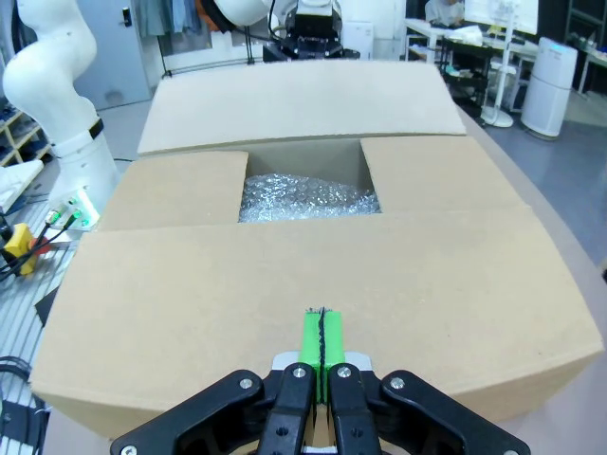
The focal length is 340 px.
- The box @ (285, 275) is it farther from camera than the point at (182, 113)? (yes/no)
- no
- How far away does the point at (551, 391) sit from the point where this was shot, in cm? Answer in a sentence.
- From the viewpoint of this photo, the point at (551, 391) is 17.5 cm away.
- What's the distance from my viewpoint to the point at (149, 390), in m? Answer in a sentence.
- Looking through the camera, the point at (149, 390) is about 0.146 m away.
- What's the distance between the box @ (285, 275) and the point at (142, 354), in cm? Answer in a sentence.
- The box @ (285, 275) and the point at (142, 354) are 9.1 cm apart.
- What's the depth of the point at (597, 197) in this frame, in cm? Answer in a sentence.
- The camera sees the point at (597, 197) at a depth of 182.1 cm.
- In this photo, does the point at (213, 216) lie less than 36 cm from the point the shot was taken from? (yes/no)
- yes
